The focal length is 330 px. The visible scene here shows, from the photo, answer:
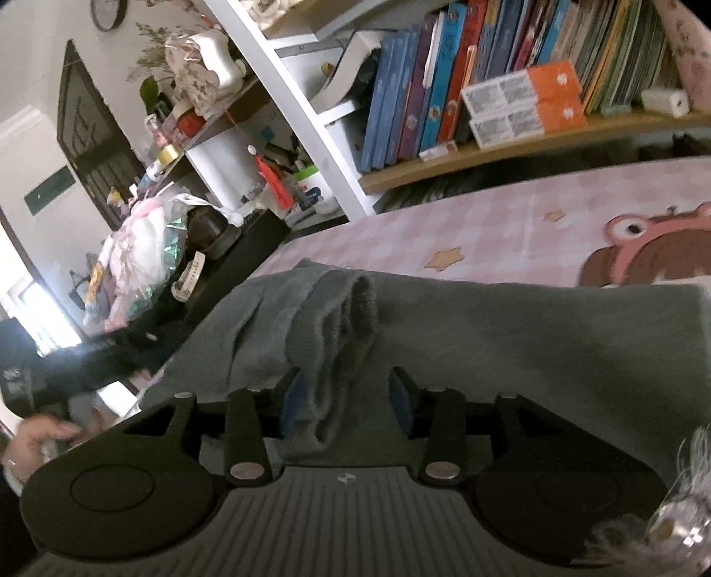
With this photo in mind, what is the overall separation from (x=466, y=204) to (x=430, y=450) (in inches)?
13.04

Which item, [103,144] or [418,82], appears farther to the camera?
[103,144]

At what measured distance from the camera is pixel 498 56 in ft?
0.980

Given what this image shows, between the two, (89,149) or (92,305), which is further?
(89,149)

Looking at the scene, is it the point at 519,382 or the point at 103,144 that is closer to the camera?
the point at 519,382

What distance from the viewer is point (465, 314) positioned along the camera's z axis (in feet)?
0.596

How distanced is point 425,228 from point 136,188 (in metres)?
1.057

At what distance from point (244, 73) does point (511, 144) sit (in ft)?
1.381

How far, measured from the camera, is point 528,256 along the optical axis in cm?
22.1

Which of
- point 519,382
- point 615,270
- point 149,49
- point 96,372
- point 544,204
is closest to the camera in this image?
point 519,382

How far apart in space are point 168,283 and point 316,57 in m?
0.493

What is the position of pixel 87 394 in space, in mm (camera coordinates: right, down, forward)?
(-193, 75, 187)

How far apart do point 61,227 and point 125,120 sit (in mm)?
1337

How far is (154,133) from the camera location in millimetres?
717

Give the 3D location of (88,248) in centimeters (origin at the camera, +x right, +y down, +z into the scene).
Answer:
(-191.4, -34.9, 193.7)

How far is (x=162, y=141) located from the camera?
71.9 centimetres

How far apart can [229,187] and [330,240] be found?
1.465ft

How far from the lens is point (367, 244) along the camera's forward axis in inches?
15.53

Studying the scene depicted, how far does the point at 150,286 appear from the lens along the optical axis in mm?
512

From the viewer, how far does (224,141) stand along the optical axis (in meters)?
0.760

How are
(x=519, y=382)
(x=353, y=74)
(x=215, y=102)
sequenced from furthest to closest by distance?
(x=215, y=102)
(x=353, y=74)
(x=519, y=382)

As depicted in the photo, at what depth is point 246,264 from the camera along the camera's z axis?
0.582m

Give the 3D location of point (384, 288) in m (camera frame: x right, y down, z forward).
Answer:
(0.029, -0.004, 0.237)
